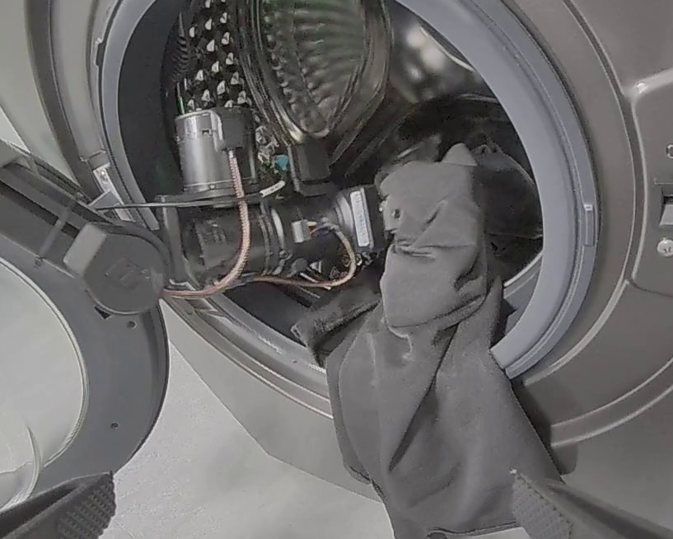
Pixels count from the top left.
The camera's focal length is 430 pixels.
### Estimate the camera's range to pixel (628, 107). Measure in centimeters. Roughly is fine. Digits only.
13

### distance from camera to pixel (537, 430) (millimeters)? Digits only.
274

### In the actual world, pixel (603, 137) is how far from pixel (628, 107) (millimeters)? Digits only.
15

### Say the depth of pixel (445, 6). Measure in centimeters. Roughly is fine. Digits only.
13

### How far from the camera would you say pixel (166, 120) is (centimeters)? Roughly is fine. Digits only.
31

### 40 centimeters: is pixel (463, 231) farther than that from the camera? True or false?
False

